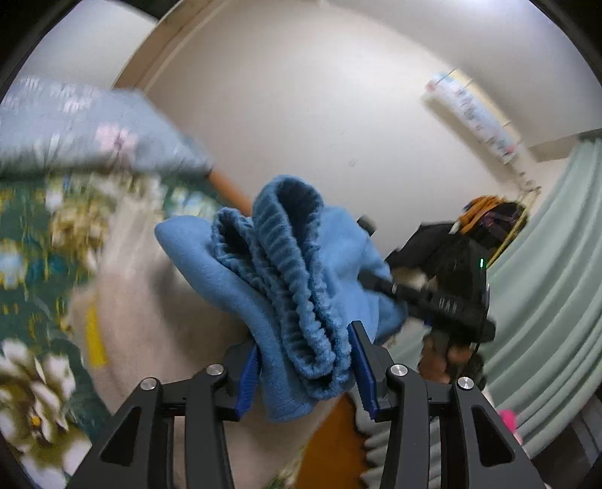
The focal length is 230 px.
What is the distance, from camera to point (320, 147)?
164.1 cm

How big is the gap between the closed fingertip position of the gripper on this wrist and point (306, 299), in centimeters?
3.1

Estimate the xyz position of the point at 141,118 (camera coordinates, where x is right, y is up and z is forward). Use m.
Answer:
(-0.570, 0.513, 0.531)

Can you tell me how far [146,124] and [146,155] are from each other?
0.195m

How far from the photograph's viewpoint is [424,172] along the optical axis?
1.514 metres

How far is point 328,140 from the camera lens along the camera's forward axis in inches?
63.56

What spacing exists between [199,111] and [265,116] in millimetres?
794

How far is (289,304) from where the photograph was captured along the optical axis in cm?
11.0

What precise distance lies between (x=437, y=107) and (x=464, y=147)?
396 millimetres

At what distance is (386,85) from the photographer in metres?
1.375

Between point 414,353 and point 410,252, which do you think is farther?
point 410,252

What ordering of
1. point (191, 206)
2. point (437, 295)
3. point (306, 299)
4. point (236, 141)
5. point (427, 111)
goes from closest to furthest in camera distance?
point (306, 299) → point (437, 295) → point (191, 206) → point (427, 111) → point (236, 141)

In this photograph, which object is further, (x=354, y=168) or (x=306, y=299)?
(x=354, y=168)

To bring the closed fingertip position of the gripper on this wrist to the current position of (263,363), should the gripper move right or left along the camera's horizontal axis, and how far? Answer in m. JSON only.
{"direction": "left", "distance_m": 0.020}

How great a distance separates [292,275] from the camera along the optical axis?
0.107 meters

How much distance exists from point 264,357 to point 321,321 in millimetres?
33

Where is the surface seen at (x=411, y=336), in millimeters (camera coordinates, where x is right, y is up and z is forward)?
(545, -362, 1063)

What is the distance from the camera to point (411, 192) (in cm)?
157.9

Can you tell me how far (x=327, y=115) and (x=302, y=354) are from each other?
1915 mm

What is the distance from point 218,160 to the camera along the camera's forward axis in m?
1.869

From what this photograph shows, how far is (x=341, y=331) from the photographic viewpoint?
10.3 cm

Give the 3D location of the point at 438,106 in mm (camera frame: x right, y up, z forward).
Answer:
(1096, 1306, 1325)

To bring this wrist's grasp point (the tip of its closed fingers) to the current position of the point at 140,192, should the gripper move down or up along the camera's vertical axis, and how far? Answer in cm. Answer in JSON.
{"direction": "up", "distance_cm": 20.4}

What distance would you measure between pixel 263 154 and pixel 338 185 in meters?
0.685

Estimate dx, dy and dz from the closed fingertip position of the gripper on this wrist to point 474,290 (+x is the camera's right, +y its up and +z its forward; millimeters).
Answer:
(179, 8, 65)

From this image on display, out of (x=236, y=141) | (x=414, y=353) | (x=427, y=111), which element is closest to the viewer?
(x=414, y=353)
